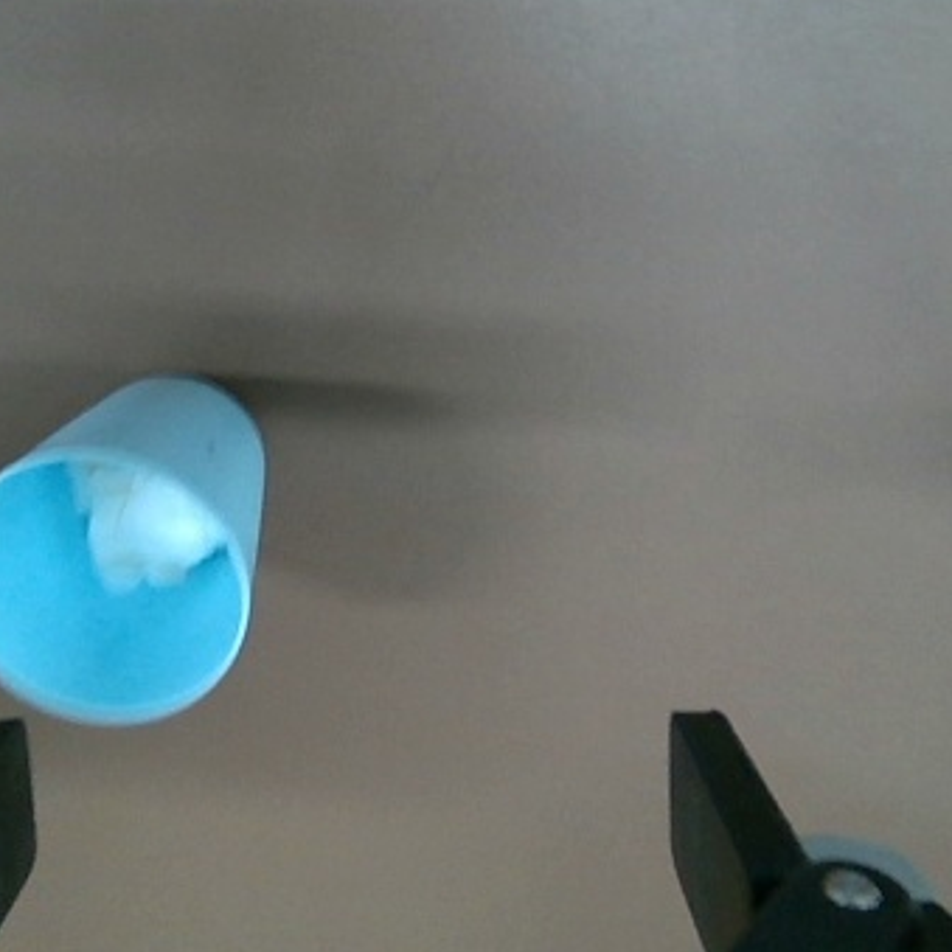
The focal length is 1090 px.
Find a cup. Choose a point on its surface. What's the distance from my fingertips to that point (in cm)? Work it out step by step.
Where the fingertips would meet: at (353, 728), depth ≈ 16.4 cm
Cup: at (102, 554), depth ≈ 32.9 cm
Forward = object depth − fingertip depth = 32.9 − 16.4 = 16.5 cm
Right of the fingertips ≈ -8.7 cm
Down from the fingertips ≈ 0.8 cm
Total distance = √(forward² + right² + down²) = √(16.5² + (-8.7)² + 0.8²) = 18.7 cm
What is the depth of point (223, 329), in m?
0.333
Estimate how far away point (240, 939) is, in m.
0.409
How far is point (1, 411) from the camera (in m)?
0.344
